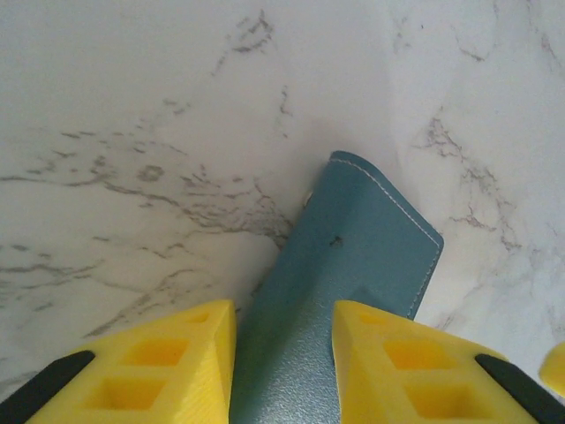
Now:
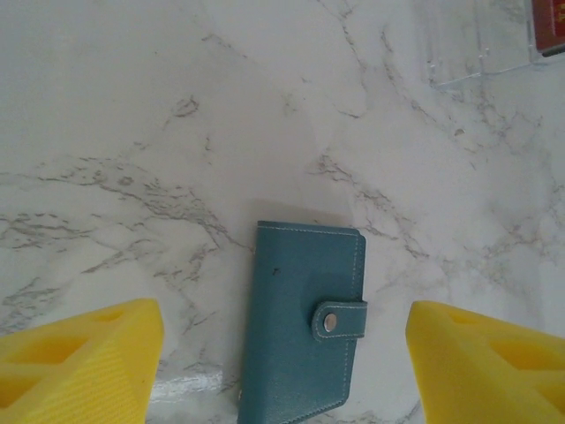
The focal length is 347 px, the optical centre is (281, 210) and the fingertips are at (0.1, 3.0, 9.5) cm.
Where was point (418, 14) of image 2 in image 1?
out of view
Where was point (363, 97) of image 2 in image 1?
[491, 27]
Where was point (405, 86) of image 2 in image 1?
[541, 11]
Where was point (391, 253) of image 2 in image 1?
[486, 247]
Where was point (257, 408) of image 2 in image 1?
out of view
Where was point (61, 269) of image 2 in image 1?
[45, 338]
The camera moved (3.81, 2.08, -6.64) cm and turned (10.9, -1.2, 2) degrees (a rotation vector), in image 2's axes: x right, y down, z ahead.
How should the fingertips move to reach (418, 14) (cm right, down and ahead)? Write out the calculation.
In image 1: out of view, so can't triangulate
Depth by eye ~ 25.2 cm
Right of the camera ~ 10.1 cm
Down from the camera ~ -14.4 cm
From the fingertips = (right, down, depth) - fingertips = (10.1, -14.4, 25.2) - (0.1, 3.0, 9.5) = (10.0, -17.4, 15.7) cm
If I closed now, would that point be between the fingertips? no
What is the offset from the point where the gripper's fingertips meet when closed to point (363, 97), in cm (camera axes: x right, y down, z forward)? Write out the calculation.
In image 1: (491, 27)
Lens distortion: small
Without the rotation = (491, 27) rotated by (-10.9, 1.2, -2) degrees = (479, 96)
Parallax in x = 479 - 363 = 116 px
Pixels from centre = 479 - 281 = 198 px
Depth = (focal length * move right - pixels from centre * move ahead) / parallax = (347 * 3.81 - 198 * (-6.64)) / 116 = (1322.07 - (-1314.72)) / 116 = 2636.79 / 116 = 22.7 cm
Right of the camera = (x - centre x) * depth / focal length = (363 - 281) * 22.7 / 347 = 5.4 cm
Down from the camera = (y - centre y) * depth / focal length = (97 - 210) * 22.7 / 347 = -7.4 cm
From the fingertips = (right, down, depth) - fingertips = (5.4, -7.4, 22.7) - (0.1, 3.0, 9.5) = (5.3, -10.4, 13.2) cm
If I closed now, would that point be between the fingertips? no
